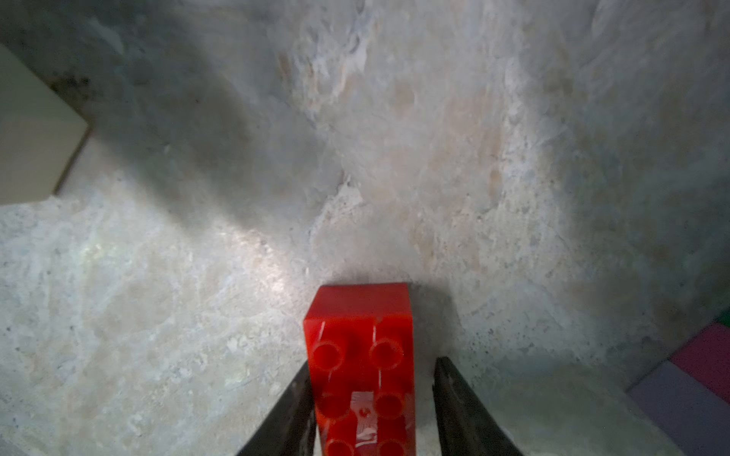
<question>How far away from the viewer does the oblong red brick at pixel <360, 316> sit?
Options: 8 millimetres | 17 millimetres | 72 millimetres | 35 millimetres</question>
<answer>72 millimetres</answer>
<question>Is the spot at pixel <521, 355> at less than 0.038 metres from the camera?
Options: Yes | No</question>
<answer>No</answer>
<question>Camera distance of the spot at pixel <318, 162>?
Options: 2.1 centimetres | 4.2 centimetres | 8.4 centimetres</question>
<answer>8.4 centimetres</answer>
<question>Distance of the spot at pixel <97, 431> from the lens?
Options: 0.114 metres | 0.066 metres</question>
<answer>0.114 metres</answer>
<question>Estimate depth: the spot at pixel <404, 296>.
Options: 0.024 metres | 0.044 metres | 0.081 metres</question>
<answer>0.081 metres</answer>
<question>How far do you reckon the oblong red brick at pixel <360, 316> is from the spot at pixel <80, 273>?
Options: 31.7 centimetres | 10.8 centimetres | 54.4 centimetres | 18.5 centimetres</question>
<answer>10.8 centimetres</answer>
